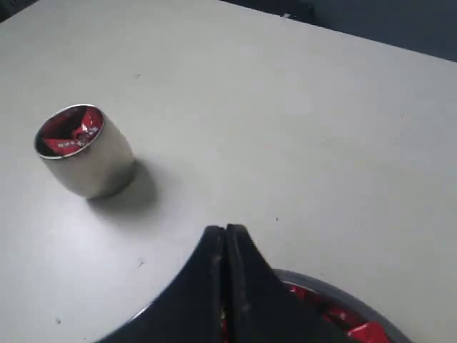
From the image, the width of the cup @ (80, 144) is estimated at 9.1 centimeters.
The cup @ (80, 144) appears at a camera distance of 30.8 centimeters.
